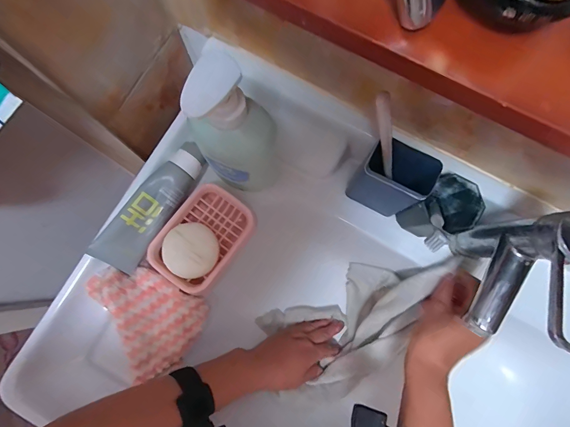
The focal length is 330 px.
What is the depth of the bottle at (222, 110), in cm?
31.1
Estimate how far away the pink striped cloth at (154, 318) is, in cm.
38.7
